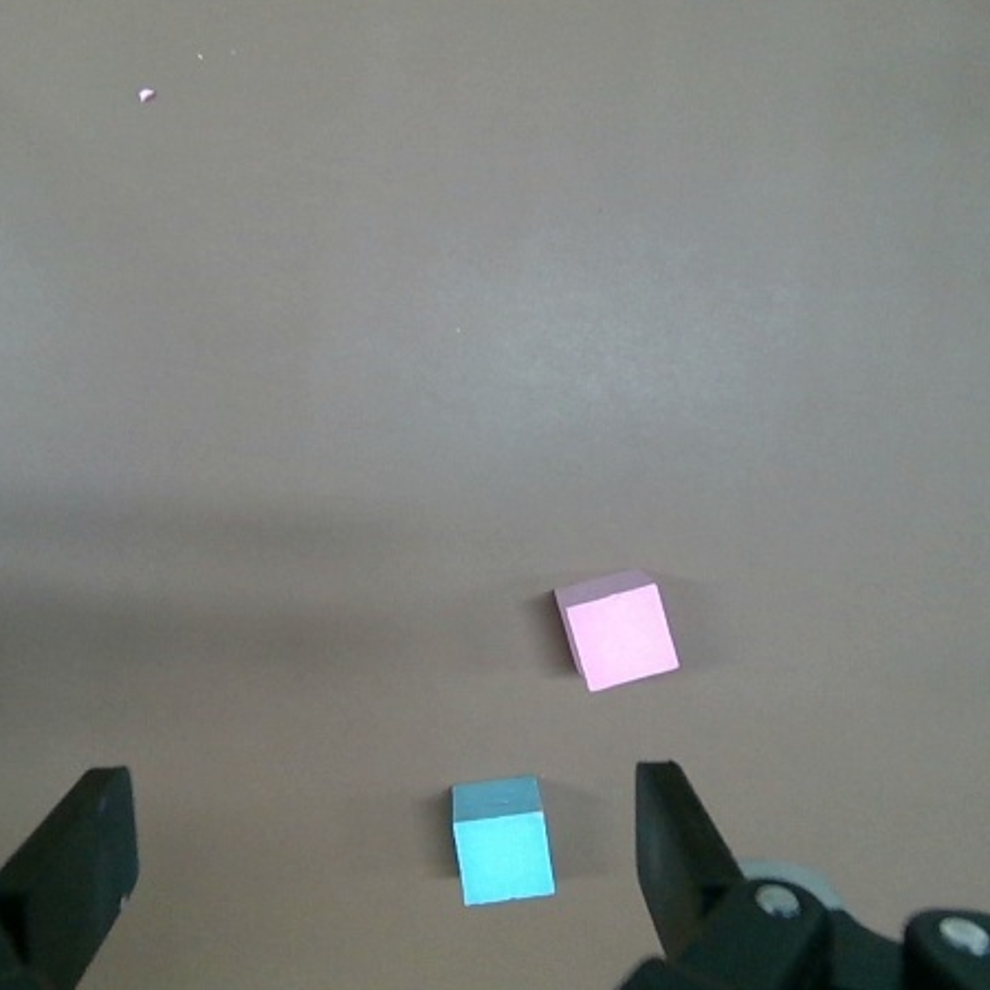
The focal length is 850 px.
**Question:** After a quarter turn clockwise of the image, which of the pink cube @ (617, 621) or the light blue cube @ (498, 819) lies closer to the right edge?
**Answer:** The pink cube.

**Question:** If the picture were mirrored top-to-bottom, would the pink cube @ (617, 621) then sit nearer the bottom edge than the light blue cube @ (498, 819)?
**Answer:** Yes.

